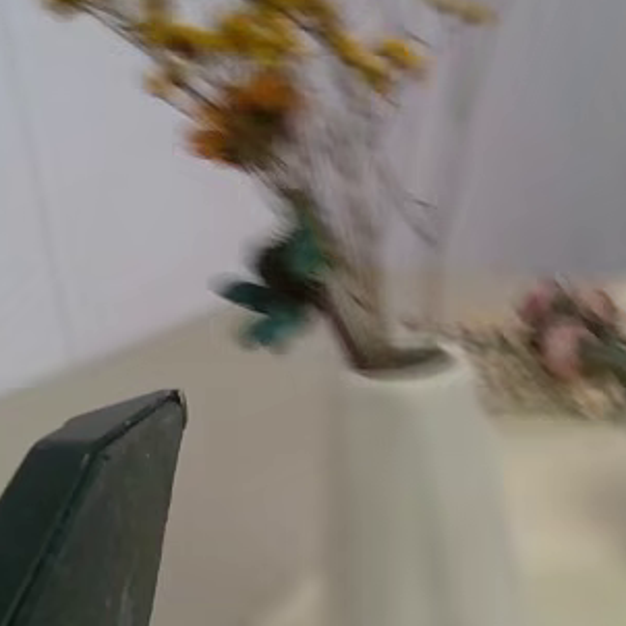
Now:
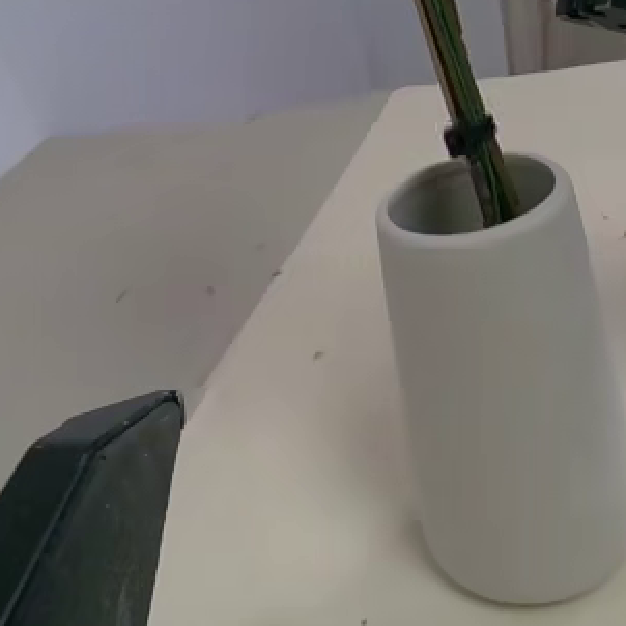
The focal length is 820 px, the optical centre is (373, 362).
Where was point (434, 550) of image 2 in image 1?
out of view
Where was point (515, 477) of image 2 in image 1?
out of view
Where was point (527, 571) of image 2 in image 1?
out of view
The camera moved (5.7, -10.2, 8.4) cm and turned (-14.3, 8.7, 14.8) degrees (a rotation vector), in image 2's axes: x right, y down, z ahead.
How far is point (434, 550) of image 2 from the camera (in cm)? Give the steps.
Match in image 1: out of view, so can't triangulate
Depth by eye ≈ 28.8 cm
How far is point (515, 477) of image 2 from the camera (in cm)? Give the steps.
Match in image 1: out of view, so can't triangulate
Depth by eye ≈ 24.5 cm
